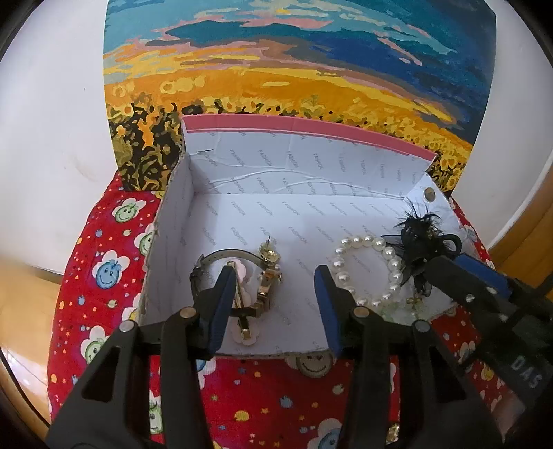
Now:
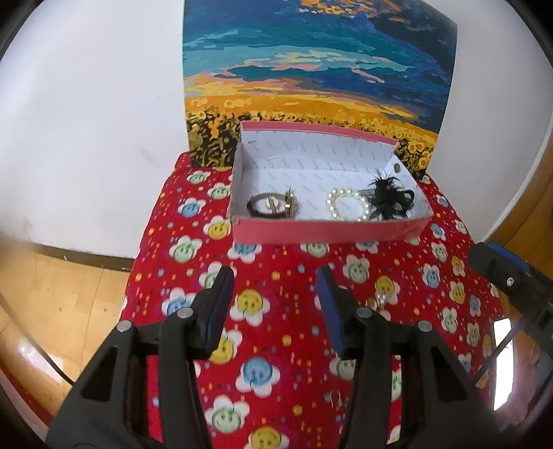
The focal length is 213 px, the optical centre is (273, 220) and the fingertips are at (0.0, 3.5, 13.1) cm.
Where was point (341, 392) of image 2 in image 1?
out of view
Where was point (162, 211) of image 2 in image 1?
[75, 271]
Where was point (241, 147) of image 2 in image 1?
[186, 161]
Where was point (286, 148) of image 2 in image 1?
[264, 161]
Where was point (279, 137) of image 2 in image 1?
[252, 143]
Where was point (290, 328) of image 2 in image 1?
out of view
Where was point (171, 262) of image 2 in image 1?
[83, 368]
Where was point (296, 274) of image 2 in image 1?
[278, 413]
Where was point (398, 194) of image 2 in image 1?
[441, 245]
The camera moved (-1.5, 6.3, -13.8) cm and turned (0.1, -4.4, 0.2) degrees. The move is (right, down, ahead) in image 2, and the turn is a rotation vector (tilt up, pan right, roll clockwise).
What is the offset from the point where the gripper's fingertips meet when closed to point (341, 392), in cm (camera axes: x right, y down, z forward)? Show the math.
In image 1: out of view, so can't triangulate
Depth by eye ≈ 14.3 cm
Right of the camera ≈ 6.4 cm
Down from the camera ≈ 16.2 cm
Offset = (right, down, depth) − fingertips = (6.4, 16.2, 14.3) − (0.0, 3.5, 13.1) = (6.4, 12.7, 1.2) cm
Between the fingers? no
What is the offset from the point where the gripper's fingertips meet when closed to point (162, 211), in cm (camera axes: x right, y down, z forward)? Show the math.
In image 1: (75, 271)
Lens distortion: too large to triangulate
Depth by eye ≈ 28.3 cm
Right of the camera ≈ -16.2 cm
Down from the camera ≈ -1.3 cm
Offset = (right, down, depth) − fingertips = (-16.2, -1.3, 28.3) − (0.0, 3.5, 13.1) = (-16.2, -4.8, 15.2) cm
Between the fingers? no
